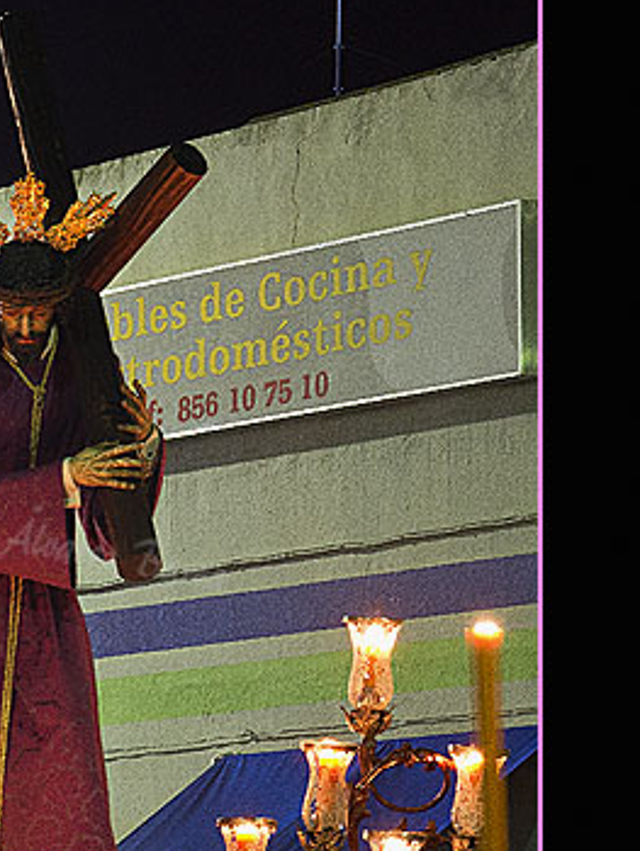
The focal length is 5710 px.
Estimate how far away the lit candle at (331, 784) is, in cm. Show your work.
Endpoints: (329, 740), (319, 838)
Physical size ≈ 30.6 cm
Apparent size = sqrt((329 - 319)^2 + (838 - 740)^2) = 99 px
Depth = focal length * physical size / apparent size = 5710 * 30.6 / 99 = 1764.9 cm
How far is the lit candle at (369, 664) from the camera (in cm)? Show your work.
Endpoints: (373, 617), (373, 712)
Physical size ≈ 29.8 cm
Apparent size = 712 - 617 = 95 px
Depth = focal length * physical size / apparent size = 5710 * 29.8 / 95 = 1791.1 cm
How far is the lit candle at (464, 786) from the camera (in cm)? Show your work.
Endpoints: (466, 745), (467, 839)
Physical size ≈ 28.7 cm
Apparent size = sqrt((467 - 466)^2 + (839 - 745)^2) = 94 px
Depth = focal length * physical size / apparent size = 5710 * 28.7 / 94 = 1743.4 cm
